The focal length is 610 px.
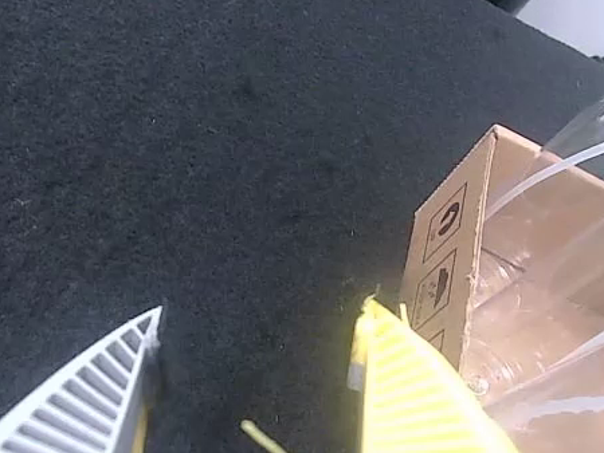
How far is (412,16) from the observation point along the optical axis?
34.5 centimetres

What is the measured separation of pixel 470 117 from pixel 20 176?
0.21 metres

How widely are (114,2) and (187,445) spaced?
0.628 feet

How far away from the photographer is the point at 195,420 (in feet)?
0.56

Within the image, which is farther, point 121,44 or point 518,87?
point 518,87

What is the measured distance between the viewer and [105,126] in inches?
8.64

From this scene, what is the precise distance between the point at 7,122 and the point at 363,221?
13.6cm

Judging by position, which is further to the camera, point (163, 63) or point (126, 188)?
point (163, 63)

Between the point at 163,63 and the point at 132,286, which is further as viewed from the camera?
the point at 163,63

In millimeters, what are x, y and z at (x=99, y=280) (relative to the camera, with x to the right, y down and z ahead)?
(-63, 17, 184)

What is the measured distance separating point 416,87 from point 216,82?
0.347ft

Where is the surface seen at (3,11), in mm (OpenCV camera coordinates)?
(-118, -85, 233)

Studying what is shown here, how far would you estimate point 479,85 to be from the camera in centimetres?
33.0

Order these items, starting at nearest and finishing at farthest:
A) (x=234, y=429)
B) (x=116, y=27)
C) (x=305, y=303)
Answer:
1. (x=234, y=429)
2. (x=305, y=303)
3. (x=116, y=27)

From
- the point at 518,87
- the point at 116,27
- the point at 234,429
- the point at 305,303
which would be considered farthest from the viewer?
the point at 518,87

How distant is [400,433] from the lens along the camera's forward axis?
99 mm

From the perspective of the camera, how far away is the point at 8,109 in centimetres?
20.7

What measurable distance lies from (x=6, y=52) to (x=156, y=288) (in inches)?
4.39

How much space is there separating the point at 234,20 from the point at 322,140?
0.248ft

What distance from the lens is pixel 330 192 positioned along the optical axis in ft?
0.80

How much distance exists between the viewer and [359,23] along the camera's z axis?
322 millimetres

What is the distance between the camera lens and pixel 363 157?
264 millimetres

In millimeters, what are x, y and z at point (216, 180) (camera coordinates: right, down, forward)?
(-32, -17, 226)
